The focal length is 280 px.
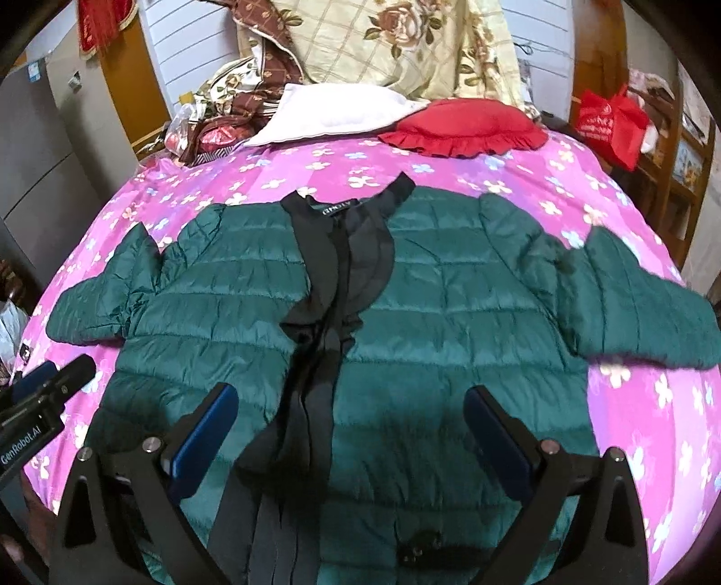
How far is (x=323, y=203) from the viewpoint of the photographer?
0.342m

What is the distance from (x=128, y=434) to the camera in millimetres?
167

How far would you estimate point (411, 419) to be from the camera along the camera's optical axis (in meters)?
0.161

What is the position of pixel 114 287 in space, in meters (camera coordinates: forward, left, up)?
(0.247, 0.285, 0.025)

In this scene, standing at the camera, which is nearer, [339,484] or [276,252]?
[339,484]

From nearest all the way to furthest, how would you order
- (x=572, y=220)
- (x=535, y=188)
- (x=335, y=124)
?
(x=572, y=220)
(x=535, y=188)
(x=335, y=124)

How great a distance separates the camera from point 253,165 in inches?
20.89

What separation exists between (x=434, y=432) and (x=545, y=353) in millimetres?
108

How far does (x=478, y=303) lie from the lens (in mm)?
209

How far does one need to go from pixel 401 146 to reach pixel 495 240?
347 millimetres

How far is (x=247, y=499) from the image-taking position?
0.131 m

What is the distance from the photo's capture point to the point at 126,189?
624mm

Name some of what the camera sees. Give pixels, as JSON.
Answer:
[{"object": "pink flowered bed", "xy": [640, 405]}]

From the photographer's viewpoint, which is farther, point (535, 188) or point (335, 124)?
point (335, 124)

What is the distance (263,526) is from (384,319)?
174 mm

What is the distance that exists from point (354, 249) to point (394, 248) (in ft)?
0.130

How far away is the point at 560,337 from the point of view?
0.563ft

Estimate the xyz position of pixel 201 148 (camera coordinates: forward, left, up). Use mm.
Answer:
(706, 485, 527)
